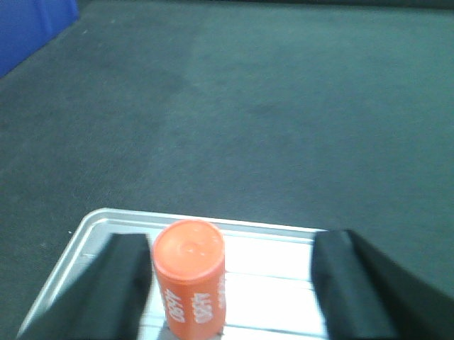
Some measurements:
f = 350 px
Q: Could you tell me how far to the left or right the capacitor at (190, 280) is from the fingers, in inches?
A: left by 0.8 inches
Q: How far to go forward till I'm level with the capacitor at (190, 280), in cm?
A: 5.9 centimetres
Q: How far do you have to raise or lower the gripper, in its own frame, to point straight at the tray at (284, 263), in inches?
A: down by 4.6 inches
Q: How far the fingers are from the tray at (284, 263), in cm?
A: 19.1 centimetres
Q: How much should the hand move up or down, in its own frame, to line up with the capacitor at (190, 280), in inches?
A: down by 2.6 inches
